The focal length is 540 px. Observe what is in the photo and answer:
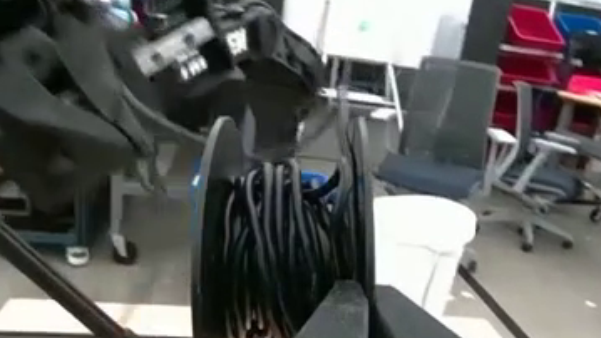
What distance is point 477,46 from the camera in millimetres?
4562

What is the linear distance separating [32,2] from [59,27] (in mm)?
15

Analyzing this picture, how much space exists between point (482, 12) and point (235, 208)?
487.8cm

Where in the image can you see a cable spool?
(278, 250)

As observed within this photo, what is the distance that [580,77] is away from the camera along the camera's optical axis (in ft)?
13.65

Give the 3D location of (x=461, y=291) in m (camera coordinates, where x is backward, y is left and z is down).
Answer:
(-2.775, -0.844, 0.646)

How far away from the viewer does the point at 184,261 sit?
104.67 inches

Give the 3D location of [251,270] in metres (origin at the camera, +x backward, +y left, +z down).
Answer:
(-0.119, 0.011, 0.022)

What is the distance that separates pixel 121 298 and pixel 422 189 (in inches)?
60.18

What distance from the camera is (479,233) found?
3.68m

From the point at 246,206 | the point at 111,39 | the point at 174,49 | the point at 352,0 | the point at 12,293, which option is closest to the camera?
the point at 246,206

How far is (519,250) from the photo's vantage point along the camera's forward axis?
3.48m

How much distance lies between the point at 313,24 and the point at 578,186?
2631 mm

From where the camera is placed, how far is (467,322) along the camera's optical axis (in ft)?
2.89

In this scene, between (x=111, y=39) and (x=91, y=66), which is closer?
(x=91, y=66)

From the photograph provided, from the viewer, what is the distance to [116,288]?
2340mm

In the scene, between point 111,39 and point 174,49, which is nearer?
point 111,39

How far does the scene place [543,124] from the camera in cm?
405.4
